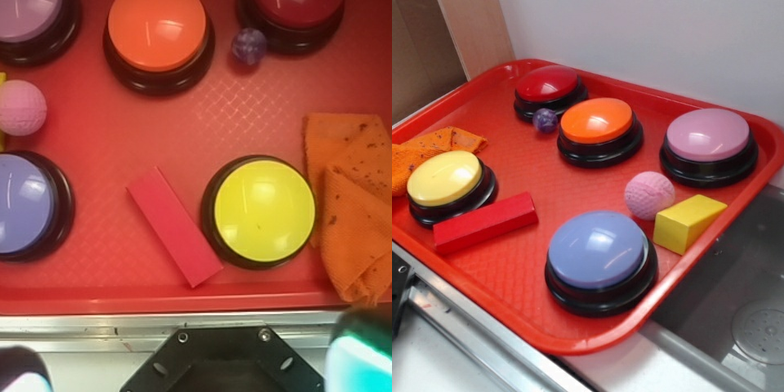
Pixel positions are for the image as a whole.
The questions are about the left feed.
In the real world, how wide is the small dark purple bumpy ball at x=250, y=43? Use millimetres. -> 26 millimetres
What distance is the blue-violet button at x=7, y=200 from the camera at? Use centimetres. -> 25.4 centimetres
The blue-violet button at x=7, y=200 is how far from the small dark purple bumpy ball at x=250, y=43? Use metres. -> 0.212 metres
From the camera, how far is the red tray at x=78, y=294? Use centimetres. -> 28.4 centimetres
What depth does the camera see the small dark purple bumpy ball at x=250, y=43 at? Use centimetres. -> 27.3 centimetres
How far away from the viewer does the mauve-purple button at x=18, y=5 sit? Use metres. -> 0.259 metres
